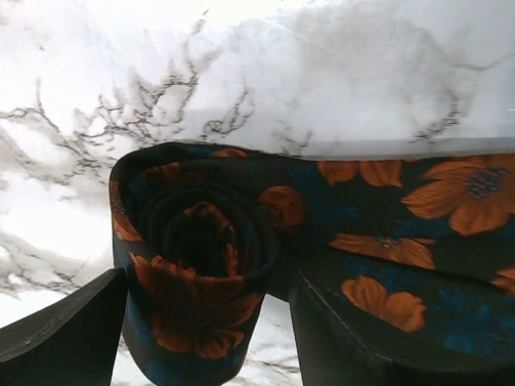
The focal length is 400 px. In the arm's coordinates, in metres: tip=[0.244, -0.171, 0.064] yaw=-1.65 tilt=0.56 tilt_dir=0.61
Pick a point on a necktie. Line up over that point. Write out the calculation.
Necktie: at (431, 244)
Spot straight below the gripper: (204, 279)
Offset right in the picture ~ 0.078 m
Offset up in the picture ~ 0.007 m
Picture right, in the arm's axes = (cos(yaw), sin(yaw)) = (cos(-1.65), sin(-1.65)) = (-0.079, -0.997)
Picture up, in the arm's axes = (-sin(yaw), cos(yaw)) = (0.997, -0.079)
Move = offset right * picture right + offset up * picture up = 0.078 * (-0.079, -0.997) + 0.007 * (0.997, -0.079) = (0.001, -0.078) m
Goal = tip + move = (0.244, -0.171) + (0.001, -0.078) = (0.245, -0.249) m
Length of the move = sqrt(0.001**2 + (-0.078)**2) = 0.078 m
Lined up to begin with (within 0.02 m)? 0.078 >= 0.02, so no
